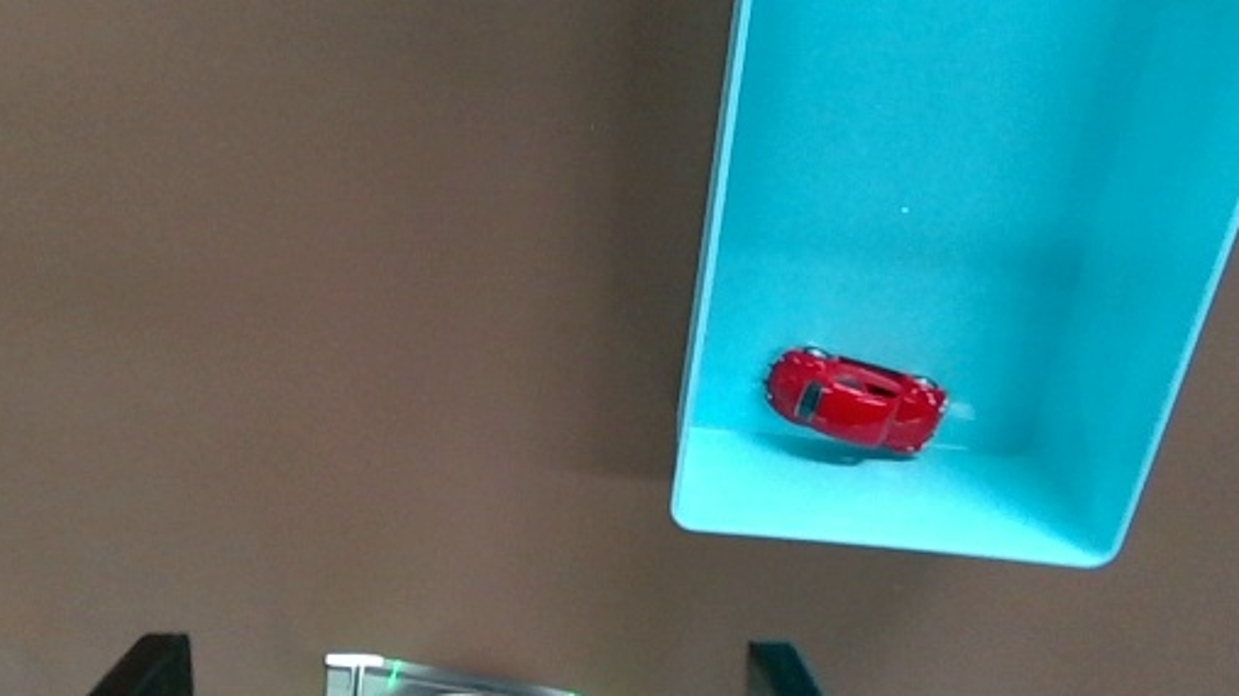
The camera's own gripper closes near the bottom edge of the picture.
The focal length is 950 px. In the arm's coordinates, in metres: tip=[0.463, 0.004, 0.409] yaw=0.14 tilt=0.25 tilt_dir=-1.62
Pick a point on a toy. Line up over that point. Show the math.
Toy: at (871, 406)
Where the gripper would land: (546, 171)
Error right in the image ≈ 0.187 m
Error up in the image ≈ -0.128 m
Image right, in the arm's axes = (cos(yaw), sin(yaw)) = (cos(0.14), sin(0.14)) = (0.990, 0.140)
Image up, in the arm's axes = (-sin(yaw), cos(yaw)) = (-0.140, 0.990)
Move = error right × image right + error up × image up = 0.187 × (0.990, 0.140) + (-0.128) × (-0.140, 0.990) = (0.203, -0.101) m
Target = tip + move = (0.463, 0.004) + (0.203, -0.101) = (0.666, -0.097) m
Length of the move = √(0.203² + (-0.101)²) = 0.227 m
Lined up before the move (within 0.02 m)? 0.227 ≥ 0.02, so no
